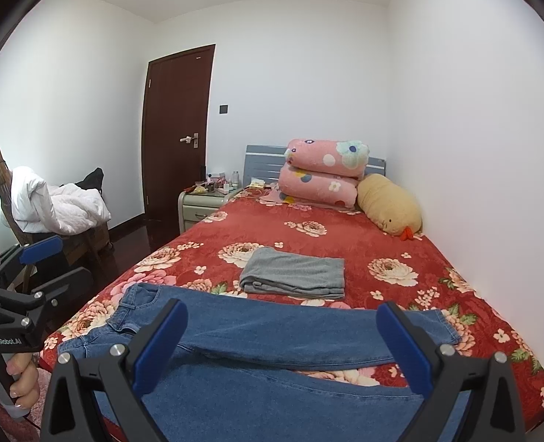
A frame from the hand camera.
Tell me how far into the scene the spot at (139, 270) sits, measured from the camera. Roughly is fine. Somewhere near 67 centimetres.
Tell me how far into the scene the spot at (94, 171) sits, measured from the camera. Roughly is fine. Somewhere near 153 centimetres.
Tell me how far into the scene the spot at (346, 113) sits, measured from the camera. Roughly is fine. Somewhere near 179 centimetres.
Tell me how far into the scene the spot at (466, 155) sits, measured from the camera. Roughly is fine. Somewhere near 61 centimetres.
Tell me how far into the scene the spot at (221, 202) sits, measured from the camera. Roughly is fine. Somewhere near 181 centimetres.
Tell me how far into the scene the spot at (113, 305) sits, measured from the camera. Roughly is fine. Somewhere near 48 centimetres.
